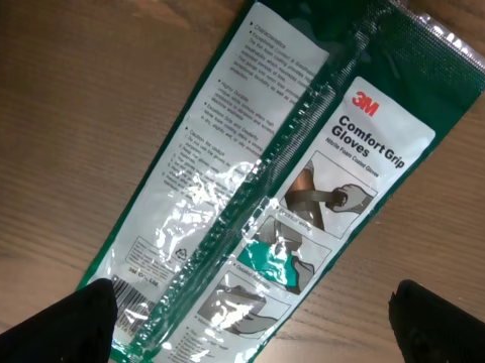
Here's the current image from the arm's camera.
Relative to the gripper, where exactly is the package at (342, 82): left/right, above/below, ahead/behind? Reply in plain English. The three-part move needed to put the fingertips on the package at (342, 82) is 5.0 cm right, 4.3 cm up and 11.5 cm forward.
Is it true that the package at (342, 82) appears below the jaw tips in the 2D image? No.
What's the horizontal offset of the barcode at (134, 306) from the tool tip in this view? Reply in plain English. For the fingers to line up with the barcode at (134, 306), the hand should shift 7.9 cm left.
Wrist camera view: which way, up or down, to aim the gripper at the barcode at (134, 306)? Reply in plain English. To face the barcode at (134, 306) head-on, the arm should shift in its camera frame down.
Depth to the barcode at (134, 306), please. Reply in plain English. The photo places the barcode at (134, 306) at a depth of 22.4 cm.
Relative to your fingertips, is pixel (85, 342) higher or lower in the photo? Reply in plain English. In the photo, pixel (85, 342) appears lower than the fingertips.
